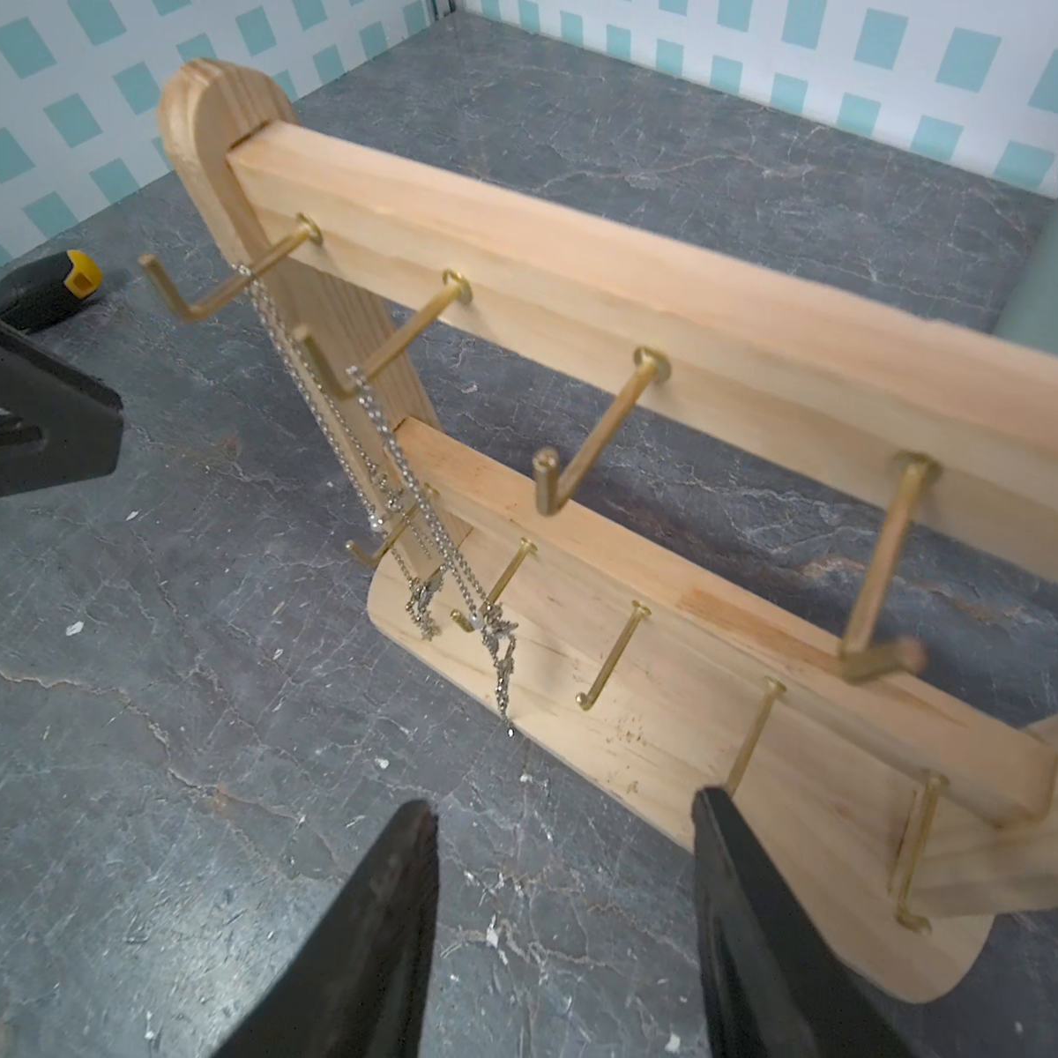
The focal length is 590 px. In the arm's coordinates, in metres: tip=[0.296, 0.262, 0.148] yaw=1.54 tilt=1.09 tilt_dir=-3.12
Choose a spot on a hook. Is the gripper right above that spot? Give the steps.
Hook: pixel (653, 368)
Where the gripper would land: (601, 916)
Error right in the image ≈ 0.018 m
Error up in the image ≈ 0.062 m
Image right, in the arm's axes = (cos(yaw), sin(yaw)) = (cos(1.54), sin(1.54)) = (0.031, 1.000)
Image up, in the arm's axes = (-sin(yaw), cos(yaw)) = (-1.000, 0.031)
Move = error right × image right + error up × image up = 0.018 × (0.031, 1.000) + 0.062 × (-1.000, 0.031) = (-0.061, 0.020) m
Goal = tip + move = (0.296, 0.262) + (-0.061, 0.020) = (0.235, 0.282) m
Length of the move = √((-0.061)² + 0.020²) = 0.064 m
Lined up (within 0.02 m)? 0.064 ≥ 0.02, so no
